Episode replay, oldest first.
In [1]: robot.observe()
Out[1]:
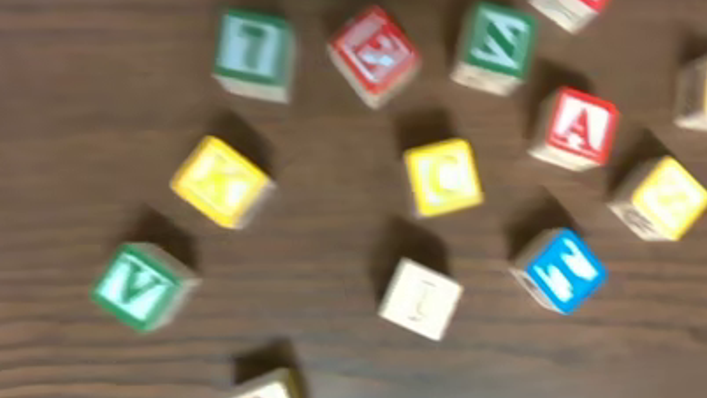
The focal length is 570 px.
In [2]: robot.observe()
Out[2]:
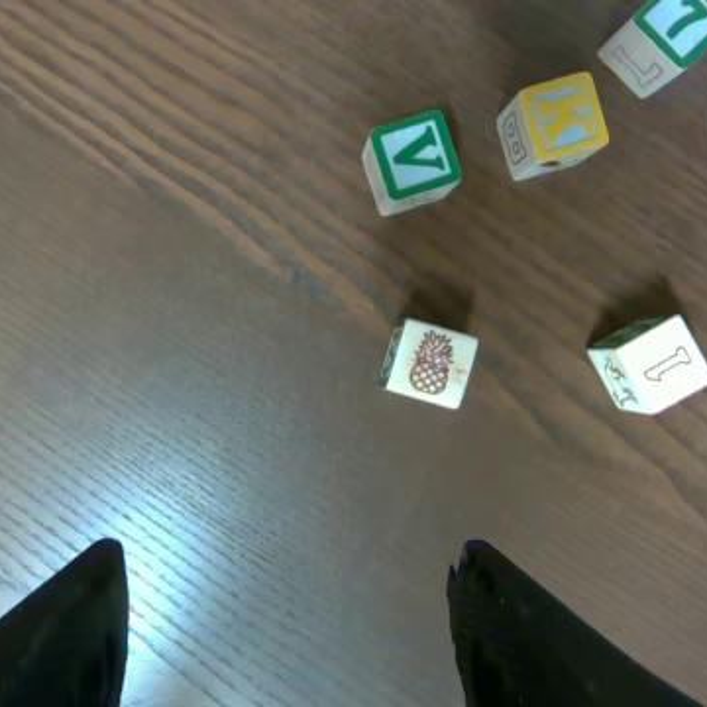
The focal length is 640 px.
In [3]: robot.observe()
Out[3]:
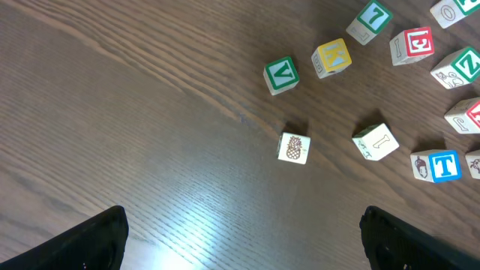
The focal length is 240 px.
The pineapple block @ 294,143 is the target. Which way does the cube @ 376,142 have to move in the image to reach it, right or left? left
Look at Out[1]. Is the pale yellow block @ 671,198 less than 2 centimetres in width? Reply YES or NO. NO.
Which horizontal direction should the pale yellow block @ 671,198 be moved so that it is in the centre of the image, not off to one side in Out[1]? left
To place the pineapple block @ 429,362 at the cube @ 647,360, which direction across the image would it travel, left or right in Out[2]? right
